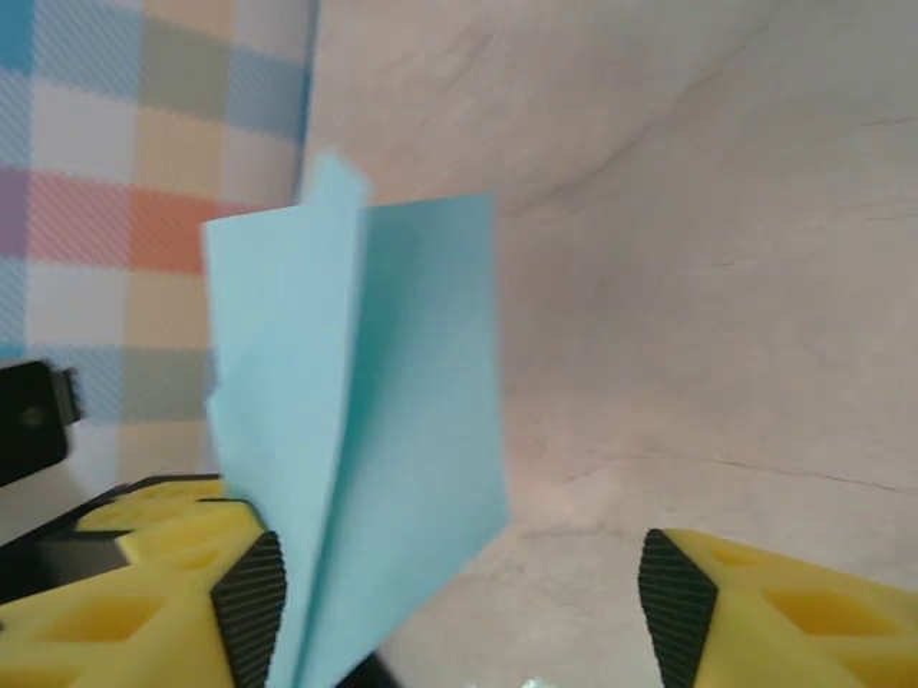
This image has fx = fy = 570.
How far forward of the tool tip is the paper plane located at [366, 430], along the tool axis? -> 6.4 cm
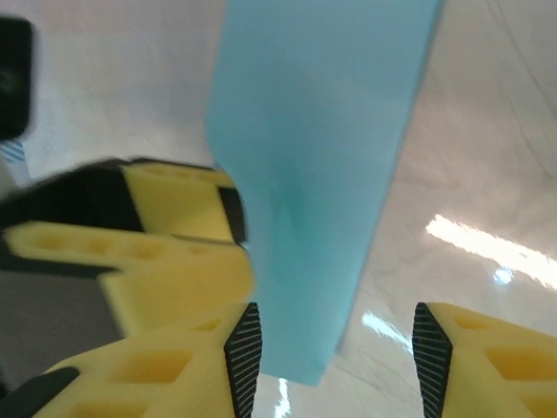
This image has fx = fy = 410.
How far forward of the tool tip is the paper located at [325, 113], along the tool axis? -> 8.8 cm
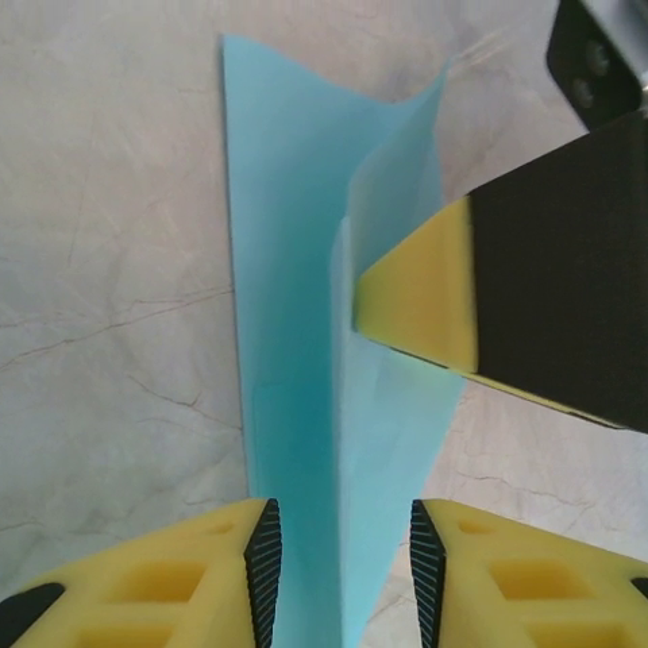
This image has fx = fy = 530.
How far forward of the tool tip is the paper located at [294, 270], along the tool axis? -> 7.5 cm
